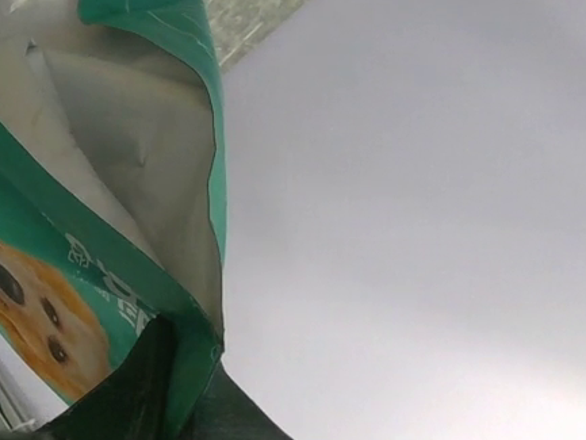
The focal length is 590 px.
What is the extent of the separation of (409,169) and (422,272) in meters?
0.133

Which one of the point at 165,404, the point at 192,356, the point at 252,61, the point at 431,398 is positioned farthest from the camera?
the point at 252,61

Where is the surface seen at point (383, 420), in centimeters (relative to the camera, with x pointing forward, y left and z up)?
(75.4, -11.4, -25.7)

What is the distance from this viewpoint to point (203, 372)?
0.103 metres

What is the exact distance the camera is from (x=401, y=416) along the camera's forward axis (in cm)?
75.3

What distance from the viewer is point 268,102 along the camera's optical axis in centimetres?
81.5

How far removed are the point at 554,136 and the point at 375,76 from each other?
0.230 meters

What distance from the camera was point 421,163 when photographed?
2.584 feet

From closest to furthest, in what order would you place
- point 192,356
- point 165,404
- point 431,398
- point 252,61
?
1. point 165,404
2. point 192,356
3. point 431,398
4. point 252,61

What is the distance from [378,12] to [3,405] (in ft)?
2.468

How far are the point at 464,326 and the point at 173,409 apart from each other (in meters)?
0.719

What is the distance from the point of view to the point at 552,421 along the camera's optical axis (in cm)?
73.8

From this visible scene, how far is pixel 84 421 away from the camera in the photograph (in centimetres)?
7.8

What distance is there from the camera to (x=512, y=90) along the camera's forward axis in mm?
788

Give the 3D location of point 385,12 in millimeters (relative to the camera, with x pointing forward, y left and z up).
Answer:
(815, -117, 271)

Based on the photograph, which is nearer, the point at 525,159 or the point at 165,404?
the point at 165,404

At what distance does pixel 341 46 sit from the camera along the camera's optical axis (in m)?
0.815

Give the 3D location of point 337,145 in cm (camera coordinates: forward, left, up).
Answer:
(79.9, -5.6, 9.7)

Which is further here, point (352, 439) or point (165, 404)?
point (352, 439)

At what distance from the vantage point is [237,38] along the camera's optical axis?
0.734 metres

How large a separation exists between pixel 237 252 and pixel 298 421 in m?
0.239

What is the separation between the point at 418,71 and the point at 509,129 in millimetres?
135

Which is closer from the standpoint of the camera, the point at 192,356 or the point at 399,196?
the point at 192,356
